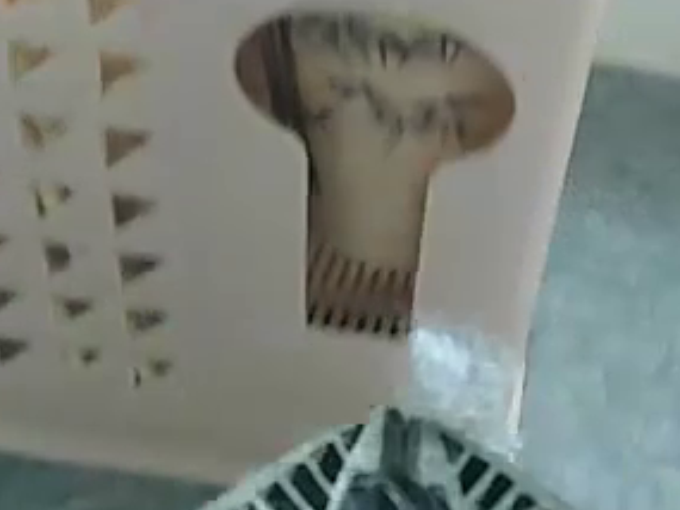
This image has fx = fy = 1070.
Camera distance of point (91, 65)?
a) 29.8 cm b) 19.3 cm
b)
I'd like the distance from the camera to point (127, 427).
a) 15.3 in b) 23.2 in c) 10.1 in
c)
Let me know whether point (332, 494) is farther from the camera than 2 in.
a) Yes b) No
a)
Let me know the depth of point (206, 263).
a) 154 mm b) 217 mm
b)
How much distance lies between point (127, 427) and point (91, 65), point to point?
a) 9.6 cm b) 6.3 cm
a)
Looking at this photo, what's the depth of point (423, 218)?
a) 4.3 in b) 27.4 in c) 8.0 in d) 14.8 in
c)
